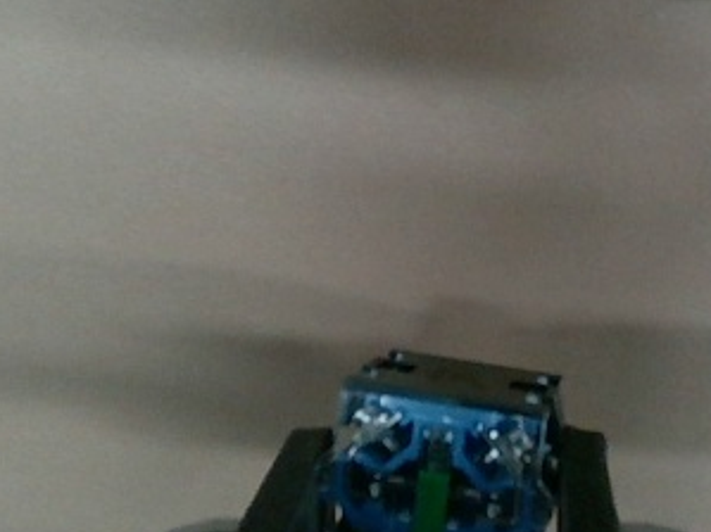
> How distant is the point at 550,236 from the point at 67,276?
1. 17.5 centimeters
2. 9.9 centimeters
2.
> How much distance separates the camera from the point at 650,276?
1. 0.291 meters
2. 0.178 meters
2.
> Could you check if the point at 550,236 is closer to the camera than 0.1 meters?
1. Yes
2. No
2.
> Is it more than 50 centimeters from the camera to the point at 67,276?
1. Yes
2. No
2.
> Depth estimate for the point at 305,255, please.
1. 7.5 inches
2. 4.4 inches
1.
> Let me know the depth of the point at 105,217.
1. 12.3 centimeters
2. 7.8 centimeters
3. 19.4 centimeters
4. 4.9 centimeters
3.
